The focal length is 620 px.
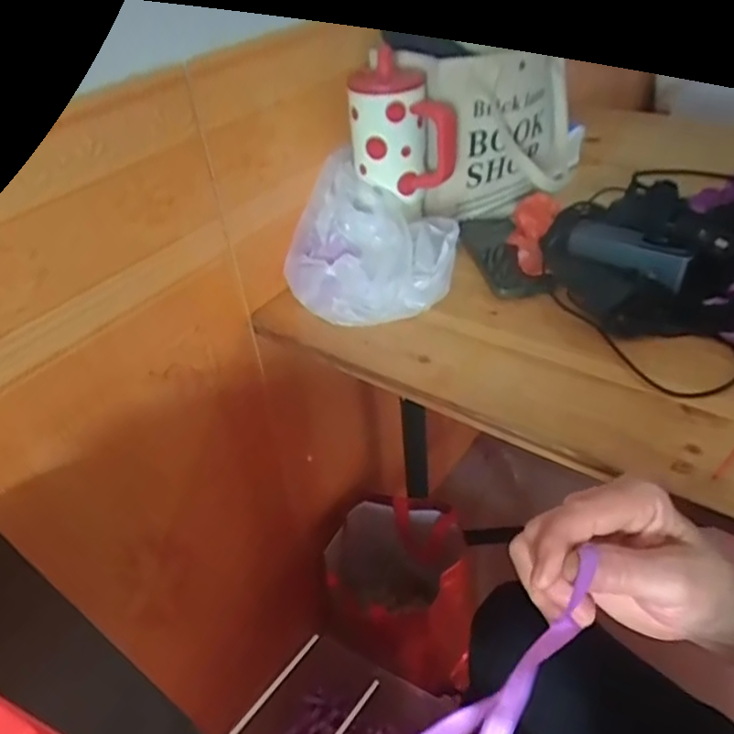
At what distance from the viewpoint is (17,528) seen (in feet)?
1.840

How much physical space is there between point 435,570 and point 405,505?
0.509 ft

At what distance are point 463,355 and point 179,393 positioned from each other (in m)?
0.313

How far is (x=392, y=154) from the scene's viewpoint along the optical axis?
0.709 metres

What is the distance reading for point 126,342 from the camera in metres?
0.611

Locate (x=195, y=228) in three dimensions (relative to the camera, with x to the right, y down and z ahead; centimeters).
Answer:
(-17.5, -14.2, 63.2)

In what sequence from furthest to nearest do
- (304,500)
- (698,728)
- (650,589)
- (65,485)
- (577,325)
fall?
(304,500), (577,325), (65,485), (698,728), (650,589)

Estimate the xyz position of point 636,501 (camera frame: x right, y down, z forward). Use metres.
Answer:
(0.135, 0.067, 0.309)

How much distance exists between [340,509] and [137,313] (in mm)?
556

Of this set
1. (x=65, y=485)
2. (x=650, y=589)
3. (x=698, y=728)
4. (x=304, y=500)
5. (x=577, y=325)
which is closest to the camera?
(x=650, y=589)

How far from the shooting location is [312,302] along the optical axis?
0.710m

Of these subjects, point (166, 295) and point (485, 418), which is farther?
point (166, 295)

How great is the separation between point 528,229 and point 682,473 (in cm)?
39.0

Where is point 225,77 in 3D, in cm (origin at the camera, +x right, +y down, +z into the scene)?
(-16.8, -34.4, 73.6)

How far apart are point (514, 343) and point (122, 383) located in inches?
15.75

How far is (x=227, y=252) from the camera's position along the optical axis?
2.212 feet

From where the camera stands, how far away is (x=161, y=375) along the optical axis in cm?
64.8

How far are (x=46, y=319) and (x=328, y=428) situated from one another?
1.585 ft

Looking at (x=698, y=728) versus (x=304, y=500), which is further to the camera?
(x=304, y=500)

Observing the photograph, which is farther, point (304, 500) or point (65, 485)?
point (304, 500)

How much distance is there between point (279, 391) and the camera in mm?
810

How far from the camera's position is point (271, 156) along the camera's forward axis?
77.7 cm

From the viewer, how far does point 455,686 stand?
1075 millimetres
